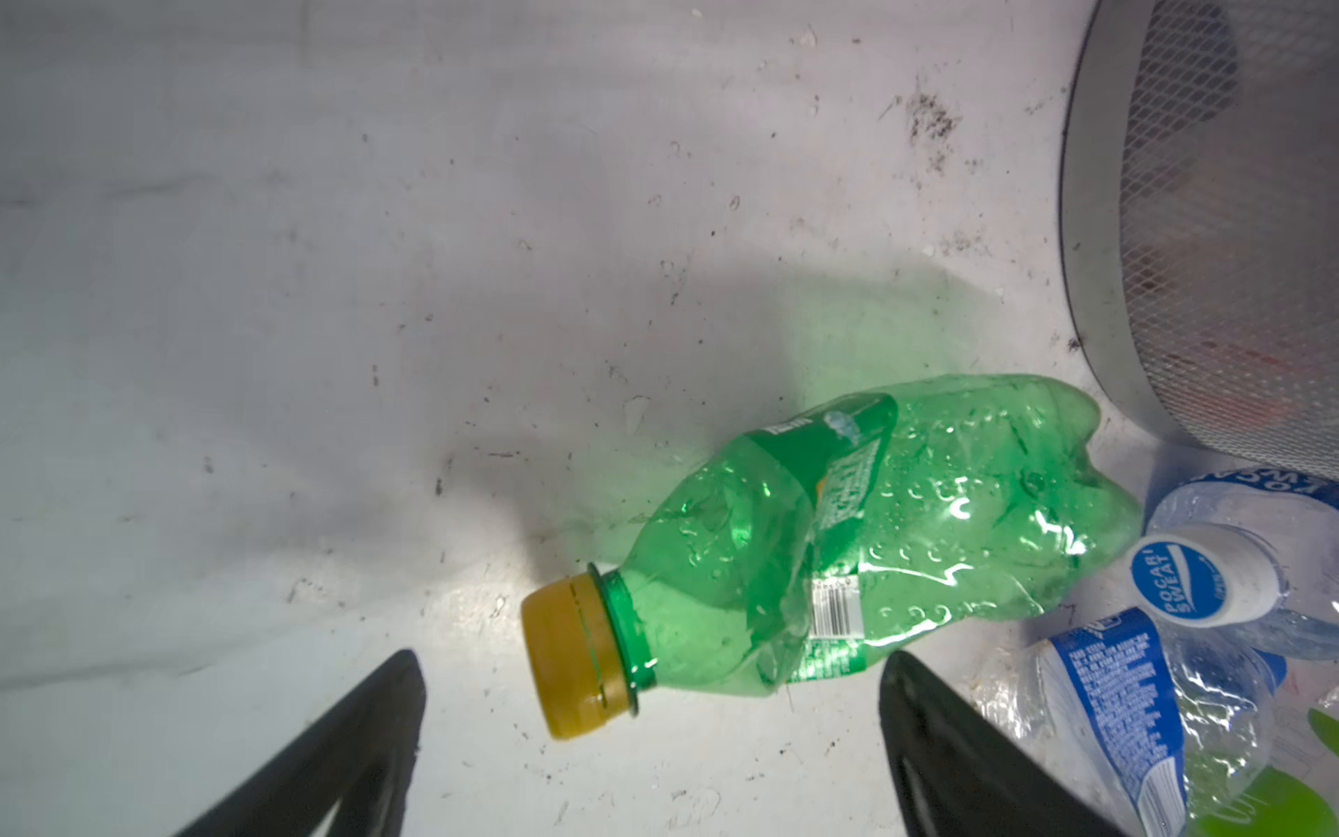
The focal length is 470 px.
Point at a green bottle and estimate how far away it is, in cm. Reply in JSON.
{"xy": [918, 507], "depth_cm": 11.0}
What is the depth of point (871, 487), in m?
0.11
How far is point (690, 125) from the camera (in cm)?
12.3
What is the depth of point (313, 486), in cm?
11.2
